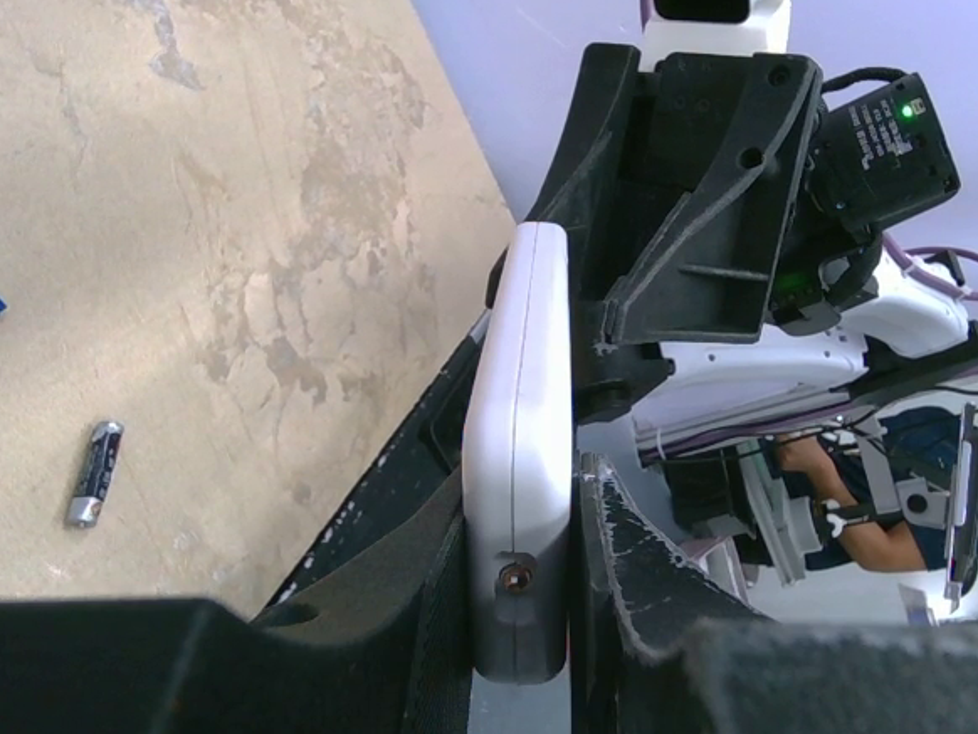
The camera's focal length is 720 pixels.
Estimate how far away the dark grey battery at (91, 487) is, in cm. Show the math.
Actual size ~ 4.2 cm
Opposite edges: (79, 526), (112, 422)
Apparent size = sqrt((112 - 79)**2 + (526 - 422)**2) = 109 px
Depth = focal length * actual size / apparent size = 720 * 4.2 / 109 = 27.7 cm
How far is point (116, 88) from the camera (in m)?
0.353
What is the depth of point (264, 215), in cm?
42.4
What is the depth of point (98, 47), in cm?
34.9
